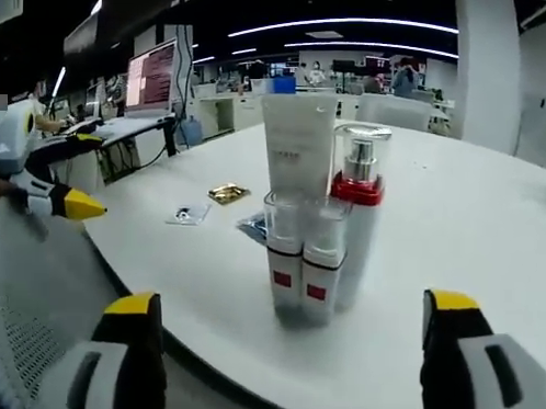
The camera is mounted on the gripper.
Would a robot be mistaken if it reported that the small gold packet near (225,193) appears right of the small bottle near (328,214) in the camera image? yes
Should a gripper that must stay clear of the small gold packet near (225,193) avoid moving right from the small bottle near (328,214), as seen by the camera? no
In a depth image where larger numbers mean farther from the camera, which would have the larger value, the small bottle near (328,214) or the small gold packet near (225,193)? the small gold packet
